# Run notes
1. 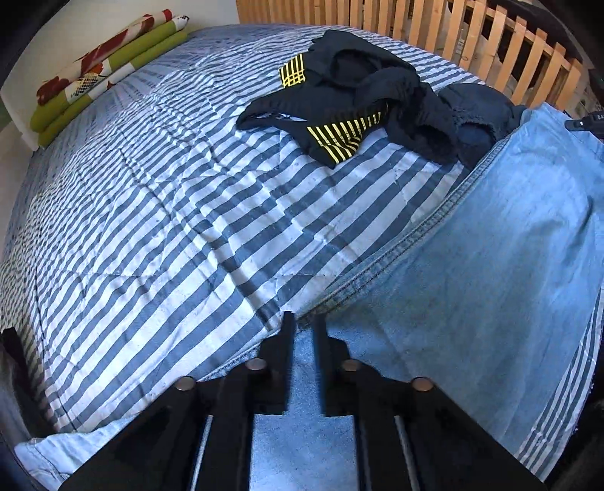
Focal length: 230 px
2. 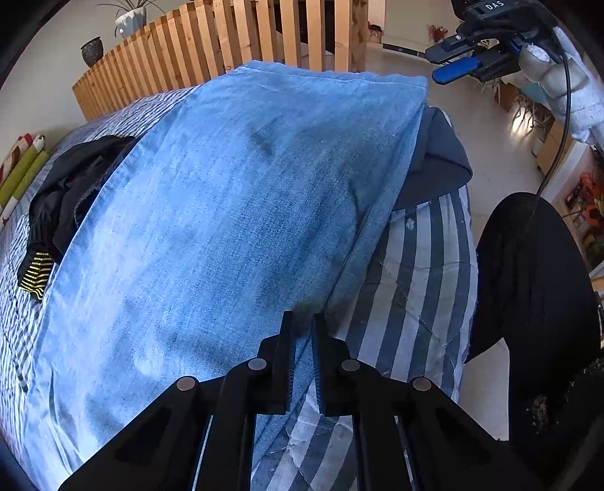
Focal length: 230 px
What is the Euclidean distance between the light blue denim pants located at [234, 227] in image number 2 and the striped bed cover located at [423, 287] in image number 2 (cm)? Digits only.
11.9
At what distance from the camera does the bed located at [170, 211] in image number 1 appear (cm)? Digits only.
18.9
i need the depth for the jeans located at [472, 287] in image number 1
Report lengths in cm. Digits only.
14.0
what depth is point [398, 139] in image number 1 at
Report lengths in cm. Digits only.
20.0
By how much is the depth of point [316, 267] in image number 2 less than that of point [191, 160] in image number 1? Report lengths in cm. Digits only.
9.0
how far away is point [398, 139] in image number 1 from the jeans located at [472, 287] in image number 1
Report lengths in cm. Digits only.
15.6
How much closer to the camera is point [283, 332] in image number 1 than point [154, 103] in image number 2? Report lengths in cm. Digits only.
29.7
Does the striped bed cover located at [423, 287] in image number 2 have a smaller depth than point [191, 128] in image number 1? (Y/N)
Y
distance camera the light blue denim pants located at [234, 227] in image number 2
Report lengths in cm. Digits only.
12.2
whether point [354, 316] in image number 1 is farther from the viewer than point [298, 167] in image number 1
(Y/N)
N
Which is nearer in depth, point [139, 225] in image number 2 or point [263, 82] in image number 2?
point [139, 225] in image number 2
